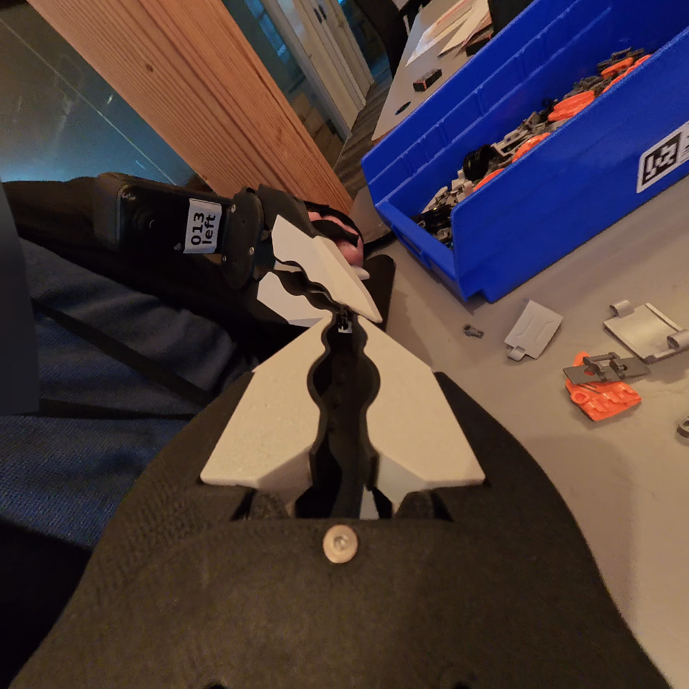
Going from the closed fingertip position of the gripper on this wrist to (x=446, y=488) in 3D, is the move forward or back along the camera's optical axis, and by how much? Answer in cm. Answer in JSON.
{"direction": "back", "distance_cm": 9.0}

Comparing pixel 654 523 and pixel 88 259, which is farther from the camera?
pixel 88 259

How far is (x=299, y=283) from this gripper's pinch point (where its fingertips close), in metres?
0.069

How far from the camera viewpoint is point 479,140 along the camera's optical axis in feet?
1.082

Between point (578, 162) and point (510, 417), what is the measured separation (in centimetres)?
15.8

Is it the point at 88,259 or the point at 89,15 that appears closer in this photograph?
the point at 88,259

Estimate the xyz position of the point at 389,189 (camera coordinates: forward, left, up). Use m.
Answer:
(0.347, -0.054, 0.186)

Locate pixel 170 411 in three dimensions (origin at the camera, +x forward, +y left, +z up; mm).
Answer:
(270, 163, -63)

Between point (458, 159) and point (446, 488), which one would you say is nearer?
point (446, 488)

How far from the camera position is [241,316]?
364 mm

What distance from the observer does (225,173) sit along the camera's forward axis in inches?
22.45

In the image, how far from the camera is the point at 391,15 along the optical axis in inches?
61.00

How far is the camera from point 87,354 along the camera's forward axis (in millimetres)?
251

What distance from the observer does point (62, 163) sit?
1657mm

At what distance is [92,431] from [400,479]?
0.905 ft

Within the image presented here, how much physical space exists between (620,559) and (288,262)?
0.228 m

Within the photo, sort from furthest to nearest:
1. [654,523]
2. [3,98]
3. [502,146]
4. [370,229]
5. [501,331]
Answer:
[3,98], [370,229], [502,146], [501,331], [654,523]

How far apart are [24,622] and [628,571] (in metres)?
0.328

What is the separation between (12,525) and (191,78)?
60.0cm

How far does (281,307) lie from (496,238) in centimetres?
15.1

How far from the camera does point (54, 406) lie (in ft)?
0.740

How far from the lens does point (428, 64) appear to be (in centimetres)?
63.9

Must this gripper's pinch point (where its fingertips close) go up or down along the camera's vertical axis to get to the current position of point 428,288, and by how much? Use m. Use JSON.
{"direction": "up", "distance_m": 0.043}

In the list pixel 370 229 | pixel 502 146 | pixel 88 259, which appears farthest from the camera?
pixel 370 229

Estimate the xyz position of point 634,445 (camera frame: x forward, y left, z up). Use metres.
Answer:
(0.146, -0.146, -0.051)

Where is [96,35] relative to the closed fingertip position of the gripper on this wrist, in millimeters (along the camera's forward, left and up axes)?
(277, 369, 444)

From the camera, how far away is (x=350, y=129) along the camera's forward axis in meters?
3.978
